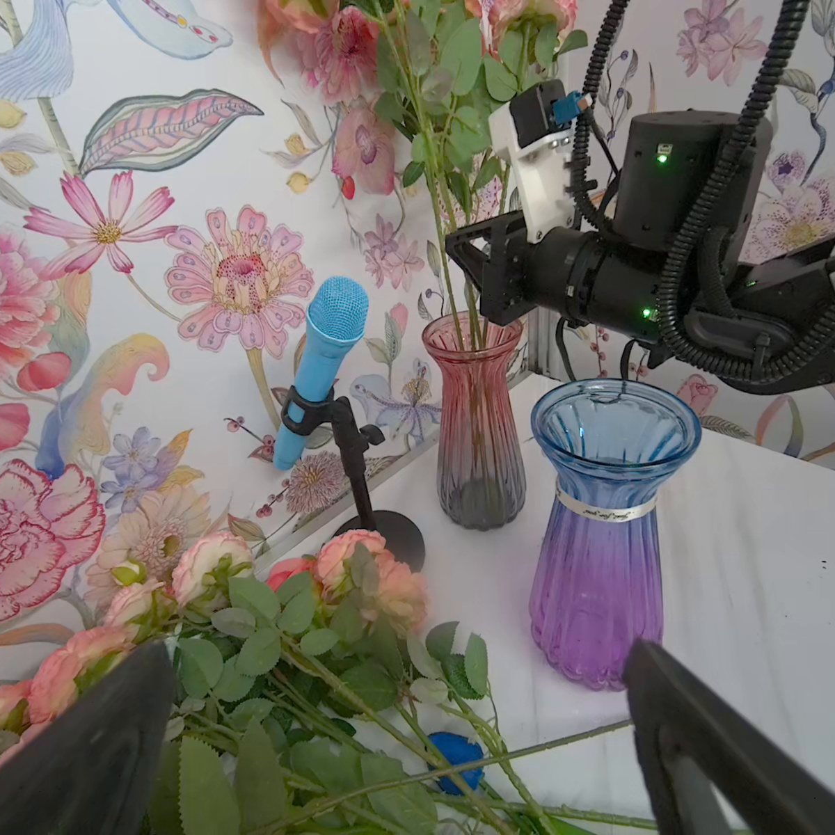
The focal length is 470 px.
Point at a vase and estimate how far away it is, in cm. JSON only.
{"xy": [617, 433], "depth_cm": 33.3}
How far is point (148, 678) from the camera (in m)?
0.088
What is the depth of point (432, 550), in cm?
52.3
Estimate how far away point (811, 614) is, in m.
0.405
